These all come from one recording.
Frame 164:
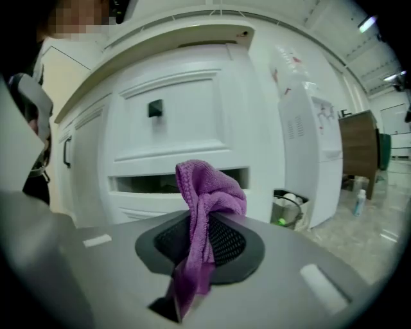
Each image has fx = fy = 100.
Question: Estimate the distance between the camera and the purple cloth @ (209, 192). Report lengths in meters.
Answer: 0.099 metres

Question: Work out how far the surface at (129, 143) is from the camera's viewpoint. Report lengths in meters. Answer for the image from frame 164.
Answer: 0.161 metres

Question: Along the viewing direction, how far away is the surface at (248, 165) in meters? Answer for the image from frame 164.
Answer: 0.154 metres

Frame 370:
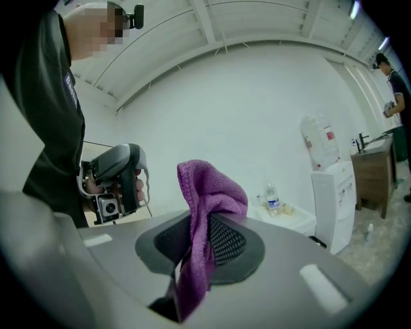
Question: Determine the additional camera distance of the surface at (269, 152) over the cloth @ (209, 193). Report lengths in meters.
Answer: 0.649 metres

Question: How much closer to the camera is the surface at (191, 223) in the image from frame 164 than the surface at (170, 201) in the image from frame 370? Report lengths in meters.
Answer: 0.927 metres

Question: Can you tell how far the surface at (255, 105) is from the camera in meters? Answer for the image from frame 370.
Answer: 0.796 metres

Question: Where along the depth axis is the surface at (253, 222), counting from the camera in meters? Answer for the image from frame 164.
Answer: 0.069 metres

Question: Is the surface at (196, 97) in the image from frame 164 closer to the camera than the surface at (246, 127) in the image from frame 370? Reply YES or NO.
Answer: YES

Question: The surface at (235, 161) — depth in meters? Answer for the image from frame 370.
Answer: 0.824 metres

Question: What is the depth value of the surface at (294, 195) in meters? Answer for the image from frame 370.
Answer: 0.666 metres

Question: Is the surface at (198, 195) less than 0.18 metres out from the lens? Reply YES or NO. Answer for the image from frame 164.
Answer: YES

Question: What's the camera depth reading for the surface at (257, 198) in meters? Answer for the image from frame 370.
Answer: 0.714 metres

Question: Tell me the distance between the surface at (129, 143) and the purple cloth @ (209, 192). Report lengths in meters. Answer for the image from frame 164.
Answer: 0.179 metres

